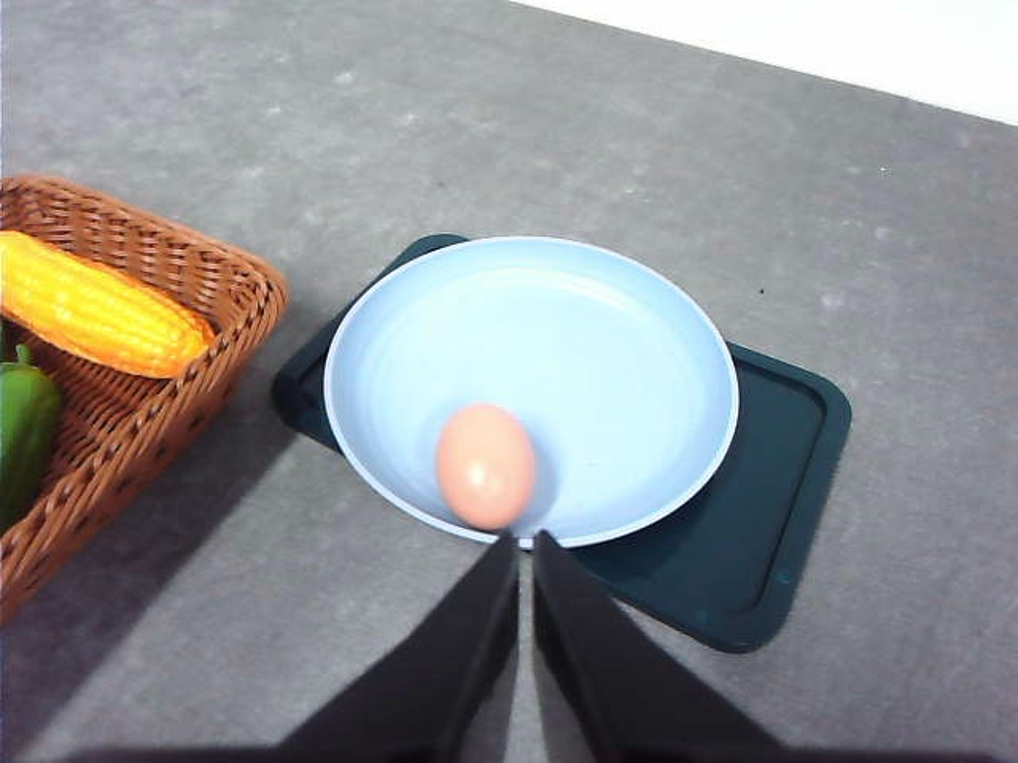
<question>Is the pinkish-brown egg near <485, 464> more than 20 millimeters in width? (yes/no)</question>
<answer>yes</answer>
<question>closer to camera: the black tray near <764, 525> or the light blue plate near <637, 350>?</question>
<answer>black tray</answer>
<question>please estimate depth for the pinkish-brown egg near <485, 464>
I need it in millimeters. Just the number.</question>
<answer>297</answer>
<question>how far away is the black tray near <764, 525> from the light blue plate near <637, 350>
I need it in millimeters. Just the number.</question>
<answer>112</answer>
